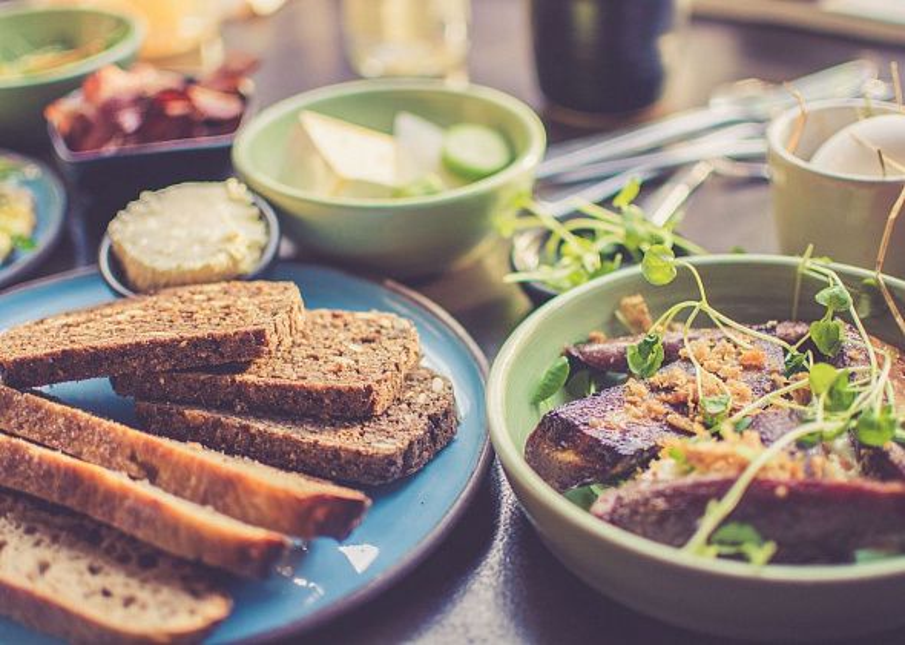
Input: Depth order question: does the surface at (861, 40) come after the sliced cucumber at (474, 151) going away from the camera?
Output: Yes.
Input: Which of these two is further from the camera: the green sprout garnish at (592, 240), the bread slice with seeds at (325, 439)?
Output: The green sprout garnish.
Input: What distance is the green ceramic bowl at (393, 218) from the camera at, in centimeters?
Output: 65.6 cm.
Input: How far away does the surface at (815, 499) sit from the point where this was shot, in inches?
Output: 19.0 in.
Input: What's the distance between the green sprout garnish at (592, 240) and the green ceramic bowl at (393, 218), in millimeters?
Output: 90 mm.
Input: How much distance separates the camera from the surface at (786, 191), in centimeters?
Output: 61.0 cm.
